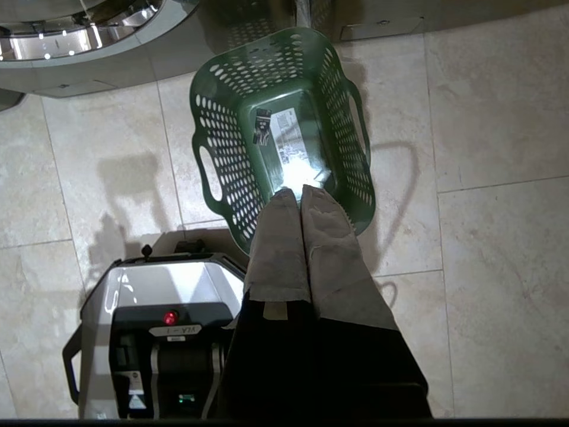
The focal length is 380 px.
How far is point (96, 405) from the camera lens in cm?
86.9

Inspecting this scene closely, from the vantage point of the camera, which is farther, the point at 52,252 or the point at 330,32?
the point at 52,252

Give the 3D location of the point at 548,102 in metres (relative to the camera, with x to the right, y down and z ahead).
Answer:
(0.624, -0.262, 0.927)

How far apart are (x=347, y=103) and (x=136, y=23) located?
379 mm

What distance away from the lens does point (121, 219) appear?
3.458 feet

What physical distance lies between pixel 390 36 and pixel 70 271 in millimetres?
1078

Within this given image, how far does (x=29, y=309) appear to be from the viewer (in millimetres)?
1128

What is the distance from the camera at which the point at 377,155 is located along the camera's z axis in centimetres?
97.6

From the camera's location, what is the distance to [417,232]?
0.998 metres

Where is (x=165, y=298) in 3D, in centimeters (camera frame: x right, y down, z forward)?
(-25.7, 18.1, 80.9)

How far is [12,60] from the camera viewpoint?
0.601 m

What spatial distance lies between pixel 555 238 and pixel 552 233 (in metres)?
0.015

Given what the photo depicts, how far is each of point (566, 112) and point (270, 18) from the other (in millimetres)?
733

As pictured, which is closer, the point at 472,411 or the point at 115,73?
the point at 115,73

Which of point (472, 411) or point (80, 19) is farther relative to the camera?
point (472, 411)

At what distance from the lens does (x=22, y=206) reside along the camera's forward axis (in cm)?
107.3

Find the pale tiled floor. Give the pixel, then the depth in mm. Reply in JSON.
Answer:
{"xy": [503, 248], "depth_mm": 990}

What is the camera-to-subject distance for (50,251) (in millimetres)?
1089
